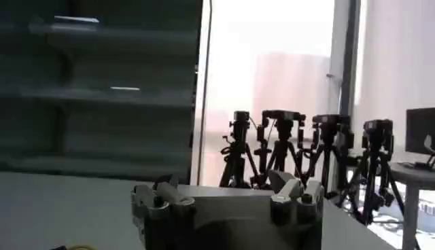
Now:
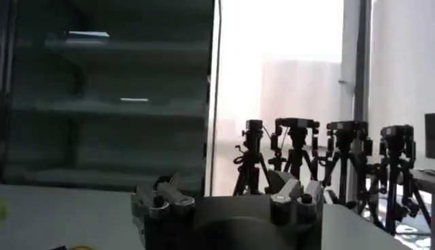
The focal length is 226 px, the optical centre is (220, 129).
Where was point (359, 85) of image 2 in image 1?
[346, 80]
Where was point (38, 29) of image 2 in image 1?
[21, 12]
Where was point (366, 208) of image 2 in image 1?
[347, 198]
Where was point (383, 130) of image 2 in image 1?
[366, 124]
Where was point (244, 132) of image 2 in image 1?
[231, 123]
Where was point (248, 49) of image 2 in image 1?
[238, 41]
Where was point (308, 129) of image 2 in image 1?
[295, 121]
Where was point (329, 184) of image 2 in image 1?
[312, 175]
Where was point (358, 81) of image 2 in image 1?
[345, 76]
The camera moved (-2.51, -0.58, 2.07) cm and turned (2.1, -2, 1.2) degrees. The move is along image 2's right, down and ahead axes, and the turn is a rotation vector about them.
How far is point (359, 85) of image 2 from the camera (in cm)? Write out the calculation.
In image 1: (346, 80)
Lens distortion: small
With the camera's turn undone = (346, 80) rotated by (-2.1, 2, -1.2) degrees = (355, 85)
Parallax in x = 355 - 359 = -4 px, too small to triangulate
Depth ≈ 164.9 cm
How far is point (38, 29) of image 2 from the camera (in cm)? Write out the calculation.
In image 1: (21, 12)
Lens distortion: small
With the camera's turn undone = (21, 12) rotated by (-2.1, 2, -1.2) degrees = (36, 29)
Parallax in x = 36 - 38 = -2 px, too small to triangulate
Depth ≈ 117.2 cm
